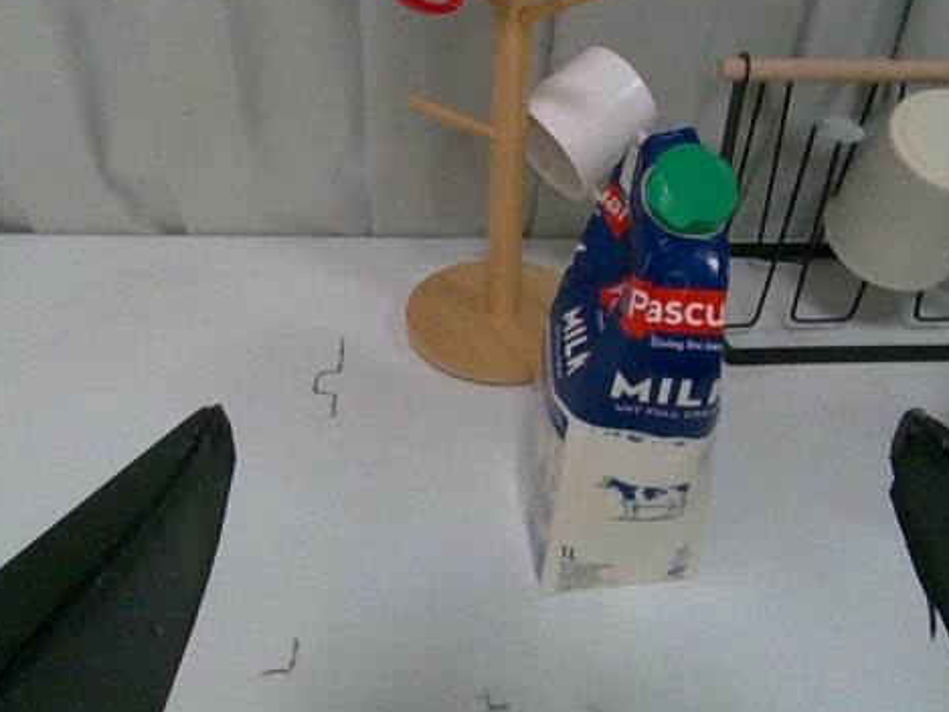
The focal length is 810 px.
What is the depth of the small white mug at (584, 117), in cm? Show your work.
Physical size: about 8.8 cm
Edges: (538, 171), (630, 65)
Apparent size = sqrt((630 - 538)^2 + (171 - 65)^2) = 140 px
Distance from the camera = focal length * physical size / apparent size = 810 * 8.8 / 140 = 50.9 cm
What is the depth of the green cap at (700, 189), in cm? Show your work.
Physical size: about 3.2 cm
Edges: (646, 189), (737, 189)
Apparent size = 737 - 646 = 91 px
Distance from the camera = focal length * physical size / apparent size = 810 * 3.2 / 91 = 28.5 cm
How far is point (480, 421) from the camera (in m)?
0.465
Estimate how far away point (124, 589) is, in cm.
7.5
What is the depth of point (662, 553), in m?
0.357
